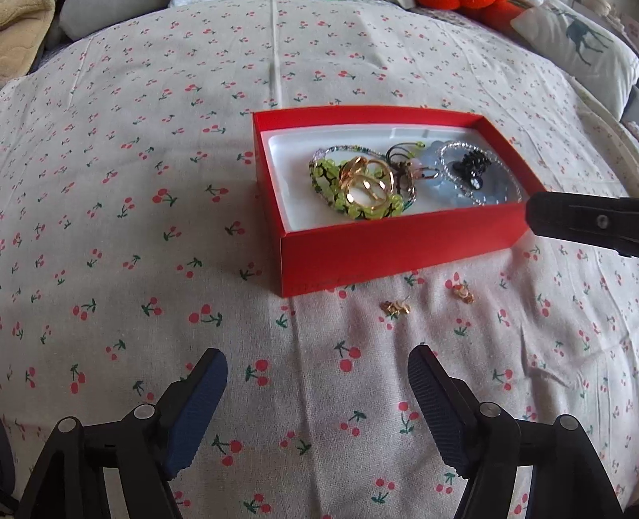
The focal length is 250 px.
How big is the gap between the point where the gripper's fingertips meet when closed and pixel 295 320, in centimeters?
2.7

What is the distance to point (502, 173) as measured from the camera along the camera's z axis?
0.170m

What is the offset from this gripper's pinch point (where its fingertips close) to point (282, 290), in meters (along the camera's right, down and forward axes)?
(-0.019, -0.023, 0.020)

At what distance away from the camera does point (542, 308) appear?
6.60 inches

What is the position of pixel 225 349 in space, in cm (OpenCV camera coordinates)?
(-4.8, 4.1, 14.1)

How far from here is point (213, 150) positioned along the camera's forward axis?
198 mm

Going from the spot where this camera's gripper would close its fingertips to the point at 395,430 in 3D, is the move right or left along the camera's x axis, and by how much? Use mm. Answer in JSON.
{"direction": "right", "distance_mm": 38}

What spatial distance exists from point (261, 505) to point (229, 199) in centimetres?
17.6

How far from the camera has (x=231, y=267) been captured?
161 millimetres

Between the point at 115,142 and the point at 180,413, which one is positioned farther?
the point at 115,142

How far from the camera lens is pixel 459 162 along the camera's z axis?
17.2 cm

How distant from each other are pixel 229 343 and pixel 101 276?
0.317 ft

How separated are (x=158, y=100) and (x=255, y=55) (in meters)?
0.135

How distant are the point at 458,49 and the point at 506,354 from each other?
1.525ft

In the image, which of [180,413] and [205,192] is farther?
[205,192]

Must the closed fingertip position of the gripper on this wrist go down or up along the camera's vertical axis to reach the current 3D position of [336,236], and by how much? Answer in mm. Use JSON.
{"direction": "up", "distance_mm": 48}

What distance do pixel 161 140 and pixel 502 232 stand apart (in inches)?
10.48

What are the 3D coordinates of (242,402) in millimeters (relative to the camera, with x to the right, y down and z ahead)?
(-38, 65, 129)

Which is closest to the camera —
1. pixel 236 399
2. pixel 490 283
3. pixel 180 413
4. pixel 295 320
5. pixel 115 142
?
pixel 180 413

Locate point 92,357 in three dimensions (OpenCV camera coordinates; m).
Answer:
(-0.130, 0.051, 0.126)

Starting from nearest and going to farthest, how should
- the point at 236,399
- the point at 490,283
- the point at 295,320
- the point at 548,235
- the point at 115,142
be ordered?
the point at 548,235, the point at 236,399, the point at 295,320, the point at 490,283, the point at 115,142

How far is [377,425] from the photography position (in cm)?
12.8

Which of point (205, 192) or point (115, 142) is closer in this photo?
point (205, 192)

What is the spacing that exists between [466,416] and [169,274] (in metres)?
0.159

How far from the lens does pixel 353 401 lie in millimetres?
134

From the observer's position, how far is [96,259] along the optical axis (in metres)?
0.151

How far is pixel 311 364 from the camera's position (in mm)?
142
